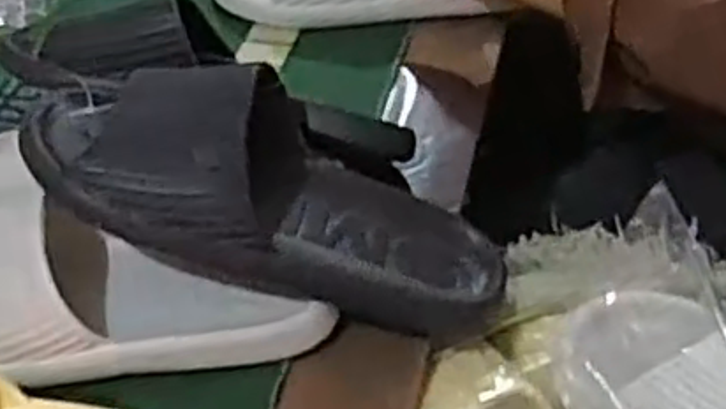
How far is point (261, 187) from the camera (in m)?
0.551
